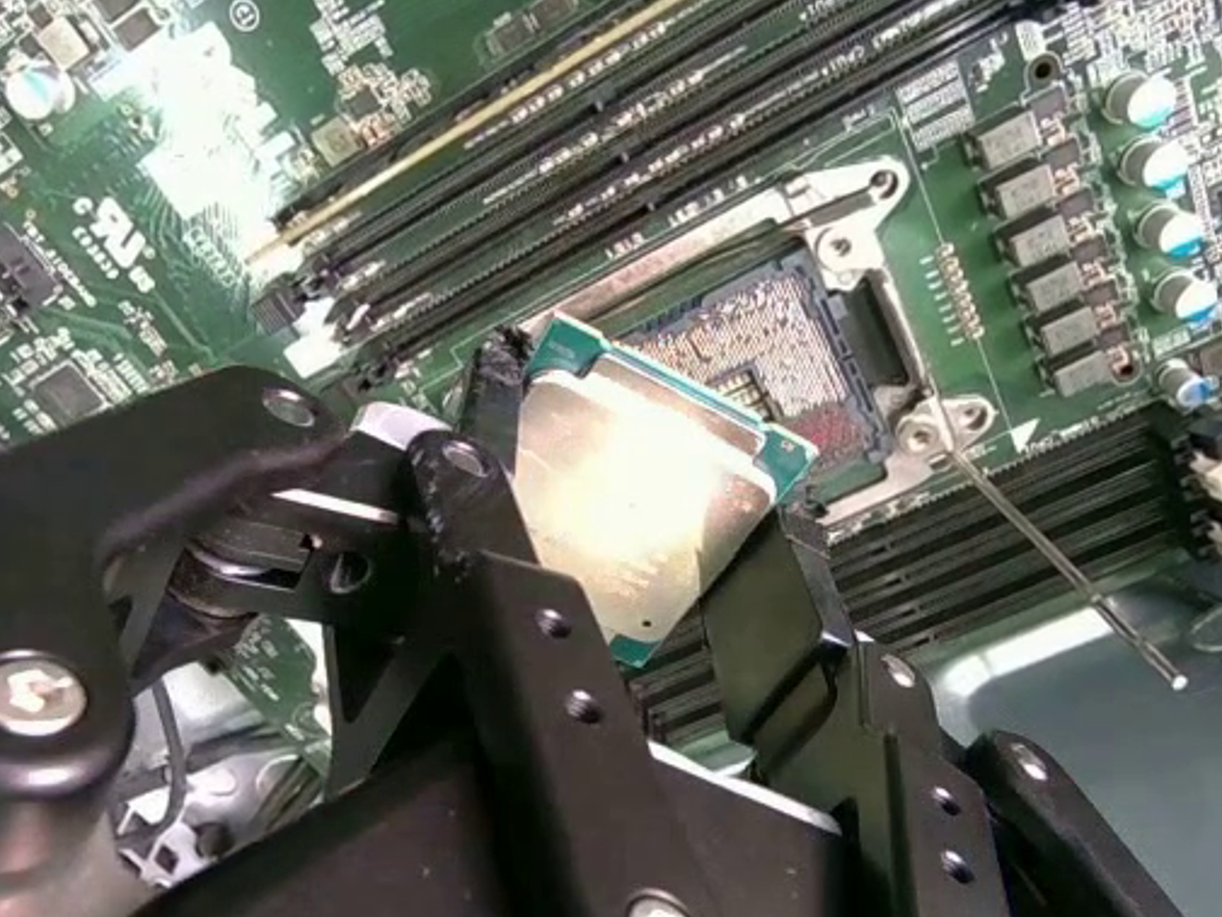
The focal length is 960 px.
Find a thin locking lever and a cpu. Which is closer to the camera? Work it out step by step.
Thin locking lever: at (1058, 557), depth ≈ 21.6 cm
Cpu: at (644, 473), depth ≈ 14.2 cm
Compare the depths: 14.2 < 21.6
Closer to the camera: cpu
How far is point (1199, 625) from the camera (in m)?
0.213
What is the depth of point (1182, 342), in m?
0.197
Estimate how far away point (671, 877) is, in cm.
6.8
